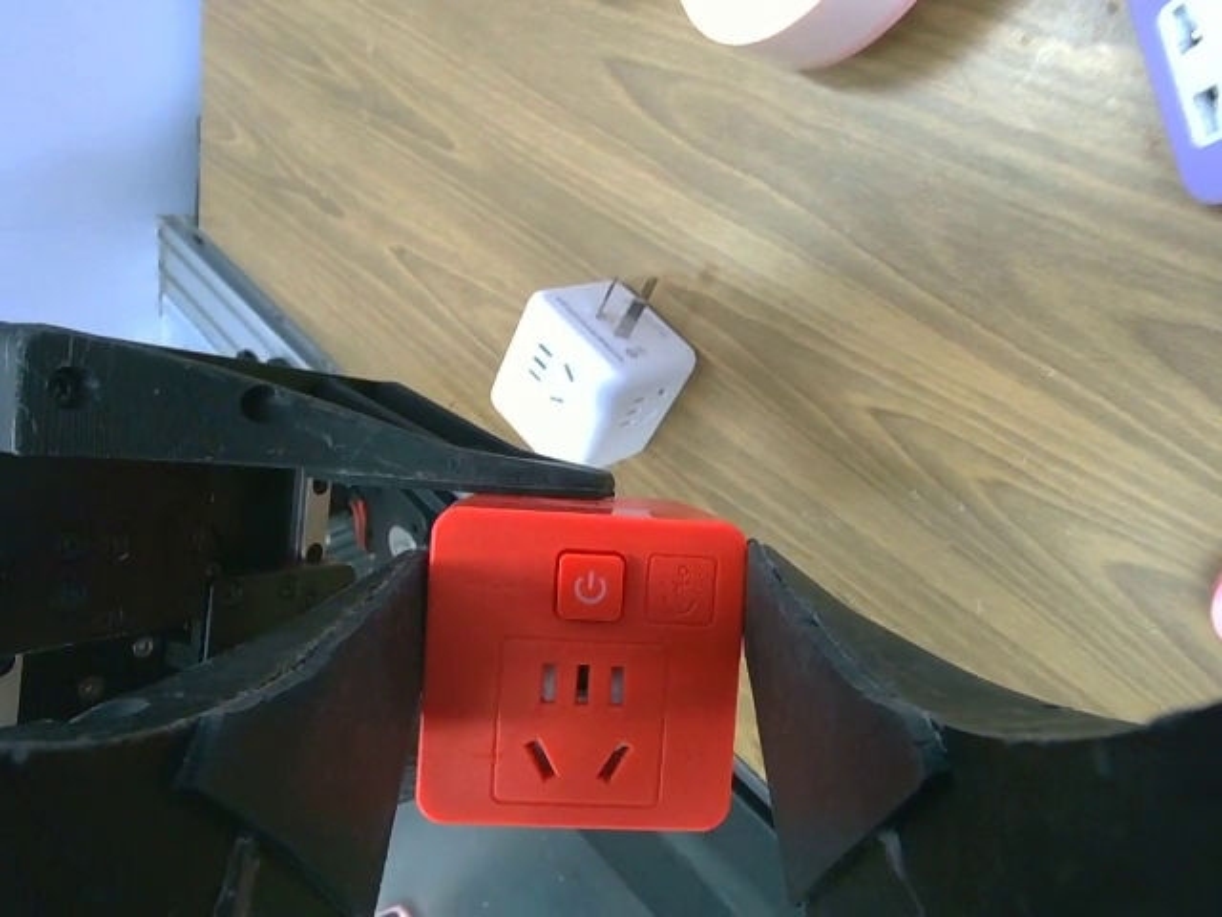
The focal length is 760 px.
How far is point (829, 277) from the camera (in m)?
0.272
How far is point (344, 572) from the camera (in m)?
0.214
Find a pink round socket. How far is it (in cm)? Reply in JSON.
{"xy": [795, 33], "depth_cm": 20.9}
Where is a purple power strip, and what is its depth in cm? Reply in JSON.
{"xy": [1190, 77], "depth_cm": 17.4}
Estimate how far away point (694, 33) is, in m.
0.281
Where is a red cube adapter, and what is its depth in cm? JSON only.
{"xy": [583, 635], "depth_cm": 13.7}
